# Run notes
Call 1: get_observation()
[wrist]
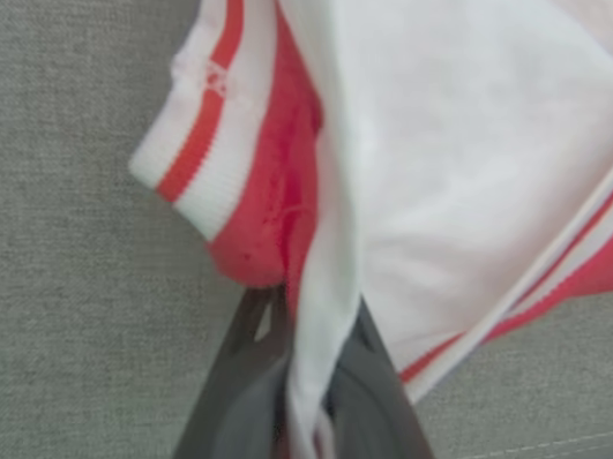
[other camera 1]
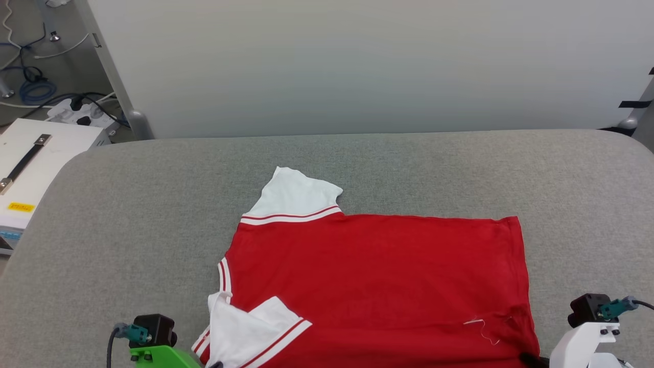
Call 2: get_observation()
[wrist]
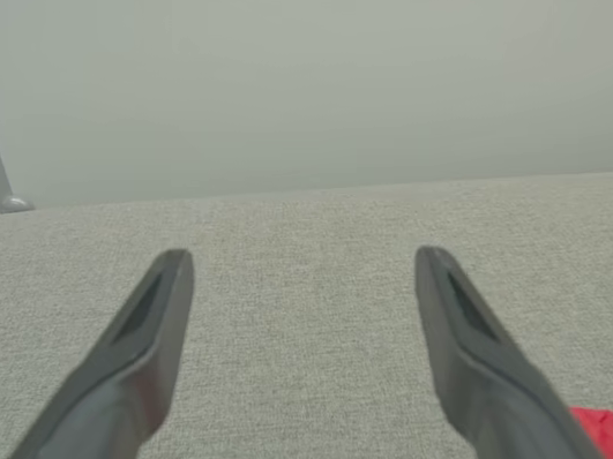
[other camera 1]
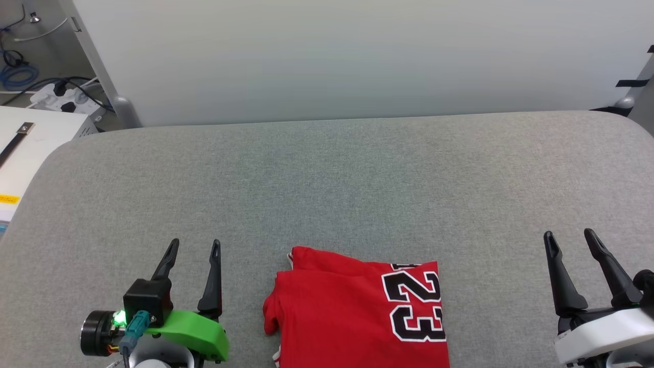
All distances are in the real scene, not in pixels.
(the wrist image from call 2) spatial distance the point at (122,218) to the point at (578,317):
12.7in.
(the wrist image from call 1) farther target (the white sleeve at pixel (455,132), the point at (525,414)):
The point at (525,414).
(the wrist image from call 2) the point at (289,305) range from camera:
13.0in.
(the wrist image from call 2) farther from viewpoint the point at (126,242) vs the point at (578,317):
The point at (126,242).
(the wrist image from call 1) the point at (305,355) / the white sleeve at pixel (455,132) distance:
2.1in.
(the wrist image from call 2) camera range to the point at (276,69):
25.2in.
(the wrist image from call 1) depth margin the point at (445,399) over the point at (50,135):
1.5in.
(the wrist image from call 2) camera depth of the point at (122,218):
17.1in.
